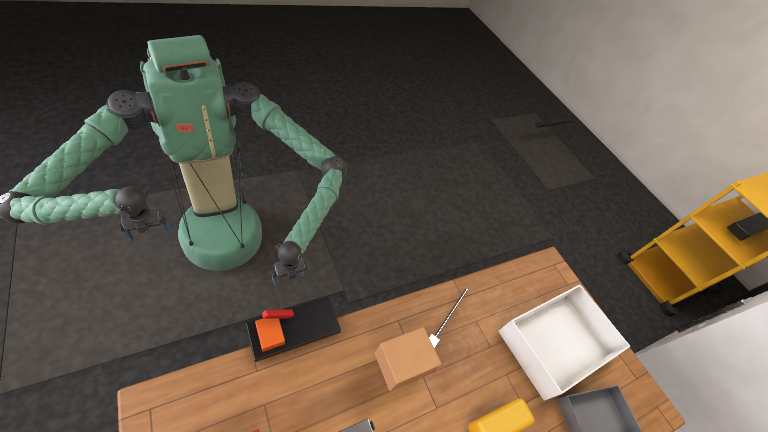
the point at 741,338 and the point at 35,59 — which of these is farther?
the point at 35,59

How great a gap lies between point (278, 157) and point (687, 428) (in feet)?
11.702

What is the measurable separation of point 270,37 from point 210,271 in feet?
10.209

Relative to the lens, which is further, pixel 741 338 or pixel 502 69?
pixel 502 69

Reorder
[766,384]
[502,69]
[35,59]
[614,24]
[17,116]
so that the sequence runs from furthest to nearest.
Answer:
[502,69]
[614,24]
[35,59]
[17,116]
[766,384]

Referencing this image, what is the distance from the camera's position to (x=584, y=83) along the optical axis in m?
4.581

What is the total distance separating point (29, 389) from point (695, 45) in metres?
5.638

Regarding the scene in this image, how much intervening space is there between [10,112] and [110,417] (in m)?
2.666

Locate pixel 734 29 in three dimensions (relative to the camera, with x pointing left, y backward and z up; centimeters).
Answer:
(-304.3, -324.3, 161.9)

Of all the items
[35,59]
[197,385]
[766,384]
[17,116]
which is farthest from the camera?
[35,59]

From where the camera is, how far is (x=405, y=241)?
3.033 meters

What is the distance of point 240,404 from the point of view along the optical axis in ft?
4.583

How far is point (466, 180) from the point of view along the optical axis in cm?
361.5

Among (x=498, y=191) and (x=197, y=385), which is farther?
(x=498, y=191)

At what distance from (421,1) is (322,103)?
9.898ft

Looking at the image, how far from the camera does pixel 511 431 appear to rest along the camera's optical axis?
4.672 ft

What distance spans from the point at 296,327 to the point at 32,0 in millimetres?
4875

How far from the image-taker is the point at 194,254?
242.0cm

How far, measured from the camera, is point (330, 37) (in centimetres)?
468.7

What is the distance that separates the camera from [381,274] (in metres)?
2.806

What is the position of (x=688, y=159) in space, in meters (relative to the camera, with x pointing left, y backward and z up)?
(-3.061, -3.755, 0.568)

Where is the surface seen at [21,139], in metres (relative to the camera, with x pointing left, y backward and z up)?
(2.793, -2.878, 0.589)

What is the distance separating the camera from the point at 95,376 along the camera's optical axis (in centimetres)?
206.9
